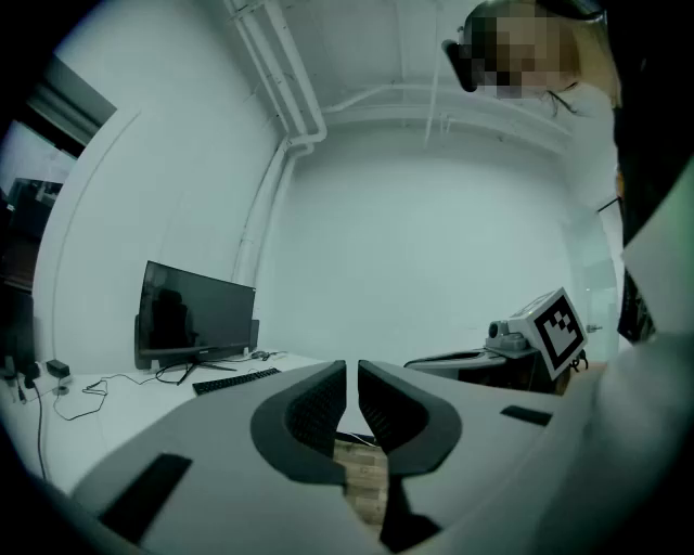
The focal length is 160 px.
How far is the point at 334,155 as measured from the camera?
1.627 m

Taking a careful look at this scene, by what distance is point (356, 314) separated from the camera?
1.243 metres

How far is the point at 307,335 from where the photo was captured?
1.270 metres

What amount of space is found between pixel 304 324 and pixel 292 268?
19.87 inches

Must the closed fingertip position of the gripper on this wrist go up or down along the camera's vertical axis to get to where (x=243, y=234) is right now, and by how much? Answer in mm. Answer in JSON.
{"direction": "up", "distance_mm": 394}

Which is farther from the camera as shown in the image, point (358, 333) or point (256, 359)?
point (358, 333)

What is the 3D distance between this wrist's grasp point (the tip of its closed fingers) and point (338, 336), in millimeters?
1192

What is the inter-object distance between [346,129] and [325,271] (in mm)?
1947

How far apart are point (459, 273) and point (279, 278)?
5.008 feet

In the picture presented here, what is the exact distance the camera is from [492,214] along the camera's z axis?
1191 mm

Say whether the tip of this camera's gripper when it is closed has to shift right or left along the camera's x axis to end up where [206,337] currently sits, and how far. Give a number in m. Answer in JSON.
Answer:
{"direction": "left", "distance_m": 0.704}

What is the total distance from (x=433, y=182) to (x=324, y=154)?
4.149 feet

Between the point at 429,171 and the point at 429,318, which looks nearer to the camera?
the point at 429,318

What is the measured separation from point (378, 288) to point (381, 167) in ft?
4.099

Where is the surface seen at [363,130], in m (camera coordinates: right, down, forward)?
(0.179, -1.893, 1.659)

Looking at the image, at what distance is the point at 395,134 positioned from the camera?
1565 mm

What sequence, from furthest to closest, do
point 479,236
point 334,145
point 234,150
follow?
point 334,145
point 479,236
point 234,150

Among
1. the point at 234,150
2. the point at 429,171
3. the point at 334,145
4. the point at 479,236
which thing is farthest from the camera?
the point at 334,145

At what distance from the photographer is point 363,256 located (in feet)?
4.331

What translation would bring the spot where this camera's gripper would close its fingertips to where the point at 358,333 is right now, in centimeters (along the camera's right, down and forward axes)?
(5.8, 35.9, 110.4)

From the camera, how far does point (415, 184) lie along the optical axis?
1.374m

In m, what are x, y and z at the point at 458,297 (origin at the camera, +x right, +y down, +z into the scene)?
(0.838, 0.141, 1.133)

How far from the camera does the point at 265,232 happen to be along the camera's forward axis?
4.354 ft

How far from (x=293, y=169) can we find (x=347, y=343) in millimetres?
1837

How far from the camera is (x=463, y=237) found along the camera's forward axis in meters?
1.206

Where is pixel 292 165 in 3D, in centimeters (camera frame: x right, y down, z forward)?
(-63.0, -125.4, 153.6)

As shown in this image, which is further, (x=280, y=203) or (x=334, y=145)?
(x=334, y=145)
